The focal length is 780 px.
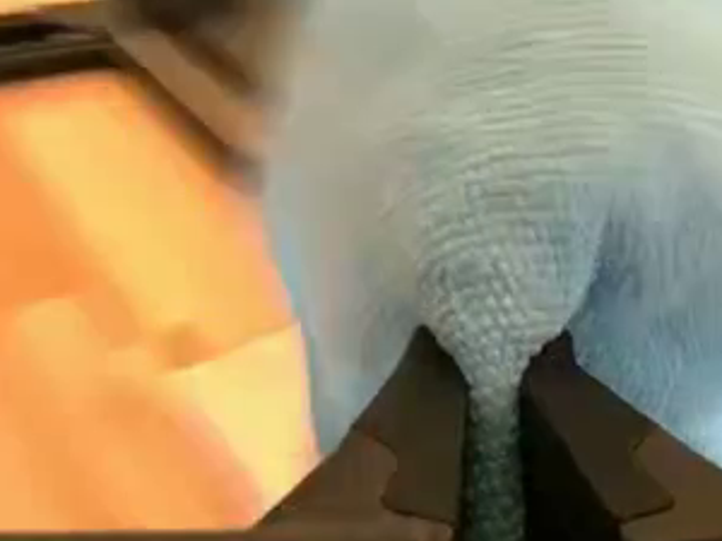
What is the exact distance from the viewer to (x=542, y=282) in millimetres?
88

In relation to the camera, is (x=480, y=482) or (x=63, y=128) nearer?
(x=480, y=482)

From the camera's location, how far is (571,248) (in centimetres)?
8.9

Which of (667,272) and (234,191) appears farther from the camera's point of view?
(234,191)

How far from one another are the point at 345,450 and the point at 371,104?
48 millimetres

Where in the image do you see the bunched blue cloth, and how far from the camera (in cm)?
(612, 159), 9.1 cm

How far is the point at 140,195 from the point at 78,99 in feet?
0.39

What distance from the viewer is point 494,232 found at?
0.291ft

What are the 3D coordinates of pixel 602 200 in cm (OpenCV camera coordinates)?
(2.9, -0.8, 9.0)

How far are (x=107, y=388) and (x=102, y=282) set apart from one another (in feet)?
0.25

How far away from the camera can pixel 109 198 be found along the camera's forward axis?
0.51 metres

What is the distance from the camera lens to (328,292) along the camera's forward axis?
10.5cm

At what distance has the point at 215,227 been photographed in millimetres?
509

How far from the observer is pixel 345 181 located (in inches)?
3.98

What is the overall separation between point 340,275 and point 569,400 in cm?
3.6

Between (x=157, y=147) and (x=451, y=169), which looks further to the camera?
(x=157, y=147)

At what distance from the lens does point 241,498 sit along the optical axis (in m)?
0.37

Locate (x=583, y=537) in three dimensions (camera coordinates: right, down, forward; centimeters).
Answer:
(1.9, 2.2, 6.5)
